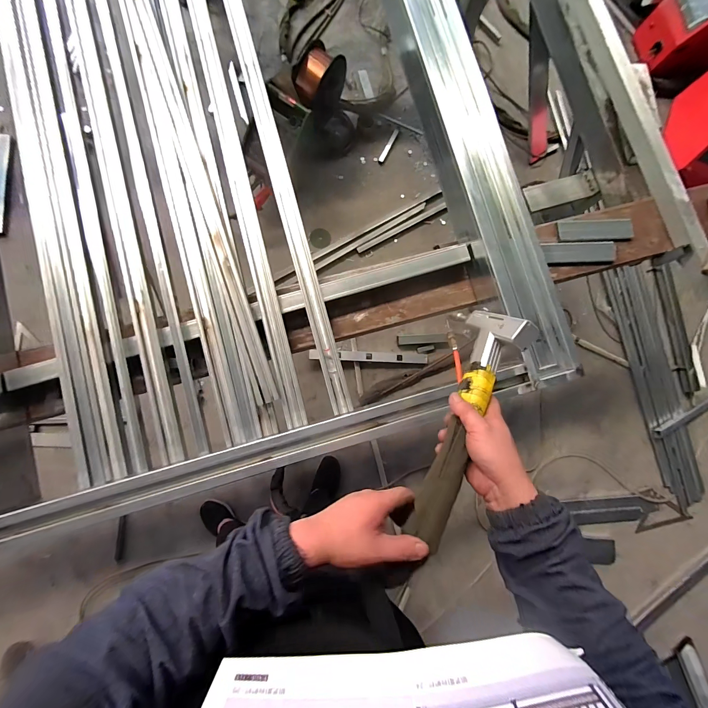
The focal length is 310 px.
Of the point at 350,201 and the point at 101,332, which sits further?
the point at 350,201

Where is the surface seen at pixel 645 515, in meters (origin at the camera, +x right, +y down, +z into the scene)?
(1.240, 0.687, 1.338)

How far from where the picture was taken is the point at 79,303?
2.006ft

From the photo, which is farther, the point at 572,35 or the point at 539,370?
the point at 572,35

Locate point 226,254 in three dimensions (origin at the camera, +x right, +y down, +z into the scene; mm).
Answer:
(-254, -198, 627)

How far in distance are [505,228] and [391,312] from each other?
30.6 cm

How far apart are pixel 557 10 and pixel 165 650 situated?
166.8cm

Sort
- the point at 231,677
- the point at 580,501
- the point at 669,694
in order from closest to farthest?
the point at 231,677 → the point at 669,694 → the point at 580,501

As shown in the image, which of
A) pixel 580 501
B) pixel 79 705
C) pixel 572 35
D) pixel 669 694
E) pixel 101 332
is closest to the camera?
pixel 79 705

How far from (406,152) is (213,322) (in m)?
1.327

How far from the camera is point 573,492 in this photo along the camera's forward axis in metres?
1.334

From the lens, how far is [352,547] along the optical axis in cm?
34.8

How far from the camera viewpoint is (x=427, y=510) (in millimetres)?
391

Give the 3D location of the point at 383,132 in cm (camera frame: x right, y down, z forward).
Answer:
(13.8, -103.7, 147.4)

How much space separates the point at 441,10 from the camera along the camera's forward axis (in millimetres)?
731

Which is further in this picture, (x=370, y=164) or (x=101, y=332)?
(x=370, y=164)

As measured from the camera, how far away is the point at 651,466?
1368 mm

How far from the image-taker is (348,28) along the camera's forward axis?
1468mm

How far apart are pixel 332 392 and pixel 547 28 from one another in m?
1.393

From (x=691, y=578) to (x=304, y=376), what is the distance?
184.0 centimetres

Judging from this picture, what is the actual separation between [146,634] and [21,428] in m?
0.596

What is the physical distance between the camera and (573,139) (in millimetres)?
1021

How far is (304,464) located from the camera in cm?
135.3
